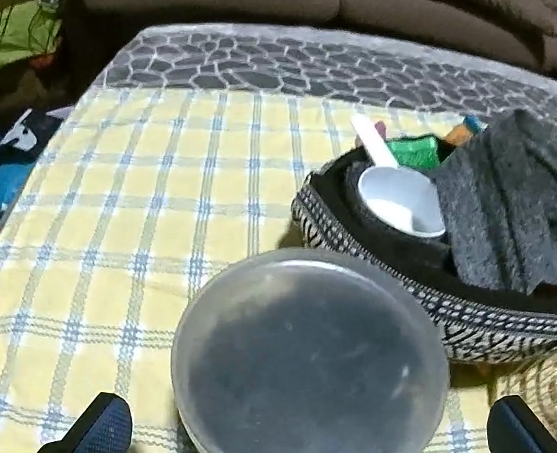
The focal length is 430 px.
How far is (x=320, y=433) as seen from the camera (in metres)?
0.107

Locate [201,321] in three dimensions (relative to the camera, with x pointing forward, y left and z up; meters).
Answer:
(0.124, 0.023, -0.028)

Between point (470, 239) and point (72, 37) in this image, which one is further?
point (72, 37)

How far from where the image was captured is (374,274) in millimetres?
143

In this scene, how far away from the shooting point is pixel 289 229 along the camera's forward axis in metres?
0.241

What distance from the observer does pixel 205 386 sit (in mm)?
111

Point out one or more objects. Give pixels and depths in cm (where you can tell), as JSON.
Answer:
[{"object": "white scoop", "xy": [399, 199], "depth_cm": 18.6}, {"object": "clear lid", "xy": [309, 375]}, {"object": "black patterned pouch", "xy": [408, 285], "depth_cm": 14.7}]

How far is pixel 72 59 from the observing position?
0.995 m

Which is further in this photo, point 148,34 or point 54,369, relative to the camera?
point 148,34

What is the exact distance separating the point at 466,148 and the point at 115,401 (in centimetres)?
17.3

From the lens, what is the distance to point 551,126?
40.9 centimetres

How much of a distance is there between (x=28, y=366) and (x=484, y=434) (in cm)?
20.8

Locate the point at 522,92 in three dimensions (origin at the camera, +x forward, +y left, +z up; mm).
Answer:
(468, -308, 182)

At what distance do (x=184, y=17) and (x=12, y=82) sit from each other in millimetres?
549

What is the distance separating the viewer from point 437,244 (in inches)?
6.63

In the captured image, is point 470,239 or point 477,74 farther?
point 477,74

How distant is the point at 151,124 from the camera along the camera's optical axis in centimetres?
30.6

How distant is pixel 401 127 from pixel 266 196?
0.147 meters
